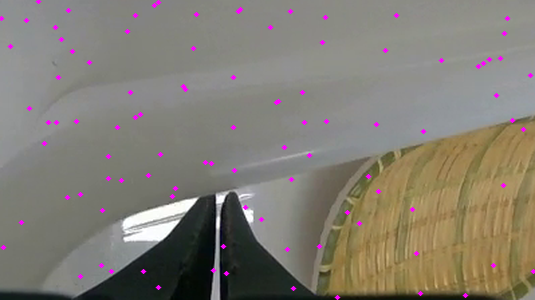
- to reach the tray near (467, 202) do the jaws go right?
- Yes.
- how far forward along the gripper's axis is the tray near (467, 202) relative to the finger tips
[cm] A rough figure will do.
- About 9 cm.
